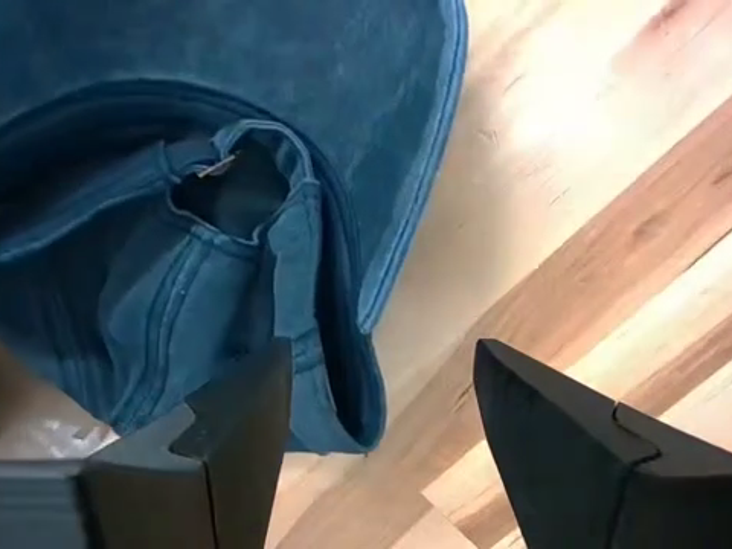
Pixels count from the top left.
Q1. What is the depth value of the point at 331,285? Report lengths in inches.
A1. about 6.9 inches

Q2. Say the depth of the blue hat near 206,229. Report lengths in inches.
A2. about 7.2 inches

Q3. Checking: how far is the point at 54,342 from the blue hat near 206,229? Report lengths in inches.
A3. about 2.9 inches

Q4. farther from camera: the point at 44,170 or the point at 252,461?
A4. the point at 44,170

